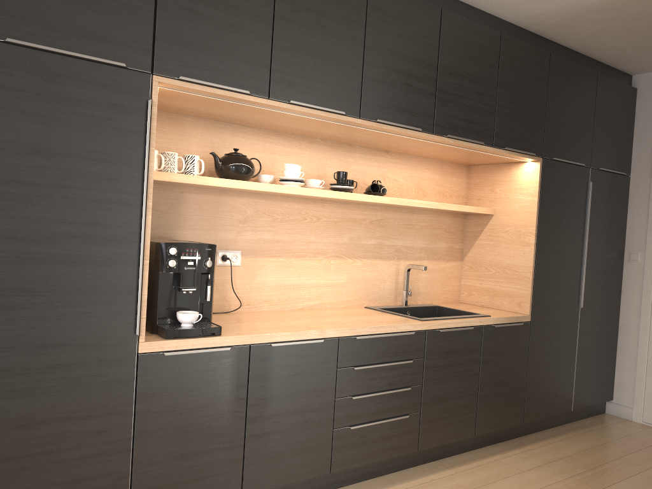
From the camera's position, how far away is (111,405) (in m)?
2.17

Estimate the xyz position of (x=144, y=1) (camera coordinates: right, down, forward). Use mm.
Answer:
(-691, -926, 2153)

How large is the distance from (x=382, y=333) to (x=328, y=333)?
0.37 meters

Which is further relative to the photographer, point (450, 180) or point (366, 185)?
point (450, 180)

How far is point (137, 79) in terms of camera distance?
2153mm

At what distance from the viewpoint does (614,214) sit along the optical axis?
14.2ft

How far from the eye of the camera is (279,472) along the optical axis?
2.65 metres

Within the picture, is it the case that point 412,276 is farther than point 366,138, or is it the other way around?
point 412,276

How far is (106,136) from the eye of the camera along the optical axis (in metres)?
2.10

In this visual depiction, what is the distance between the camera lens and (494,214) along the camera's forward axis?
13.2 feet

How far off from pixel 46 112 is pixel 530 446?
3.40 metres

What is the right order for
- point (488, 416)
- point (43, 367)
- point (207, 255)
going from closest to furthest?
point (43, 367)
point (207, 255)
point (488, 416)

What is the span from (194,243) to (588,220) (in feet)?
9.78

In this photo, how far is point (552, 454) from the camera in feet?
11.7

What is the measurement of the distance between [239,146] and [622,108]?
3041 mm

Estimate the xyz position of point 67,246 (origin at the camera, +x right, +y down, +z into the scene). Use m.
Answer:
(-0.93, 0.01, 2.04)

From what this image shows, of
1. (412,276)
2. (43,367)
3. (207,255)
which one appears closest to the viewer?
(43,367)

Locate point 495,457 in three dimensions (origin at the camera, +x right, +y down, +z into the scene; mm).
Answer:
(1045, 1311, 3476)

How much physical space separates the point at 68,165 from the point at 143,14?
65 centimetres

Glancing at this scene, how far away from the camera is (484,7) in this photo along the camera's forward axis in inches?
131

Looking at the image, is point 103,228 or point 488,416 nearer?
point 103,228

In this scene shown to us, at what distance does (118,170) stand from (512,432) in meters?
3.07

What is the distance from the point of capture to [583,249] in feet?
13.5
